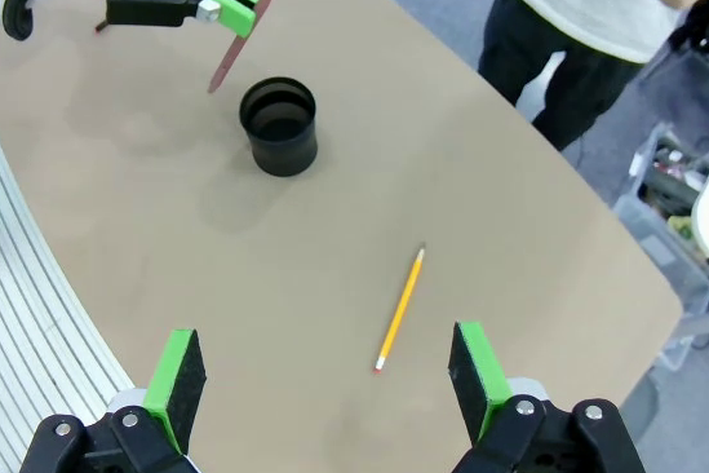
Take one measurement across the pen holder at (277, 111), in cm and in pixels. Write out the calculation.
Real size ~ 11.9 cm
Edges: (276, 77), (279, 176)
Size in pixels = sqrt((279 - 276)**2 + (176 - 77)**2) = 99 px
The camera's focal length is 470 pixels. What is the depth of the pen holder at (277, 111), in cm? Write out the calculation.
Depth = focal length * real size / size in pixels = 470 * 11.9 / 99 = 56.5 cm
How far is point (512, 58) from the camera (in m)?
0.957
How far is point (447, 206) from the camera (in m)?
0.558
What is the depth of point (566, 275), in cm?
52.7
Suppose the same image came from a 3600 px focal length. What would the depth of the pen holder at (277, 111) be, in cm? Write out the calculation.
Depth = focal length * real size / size in pixels = 3600 * 11.9 / 99 = 432.7 cm
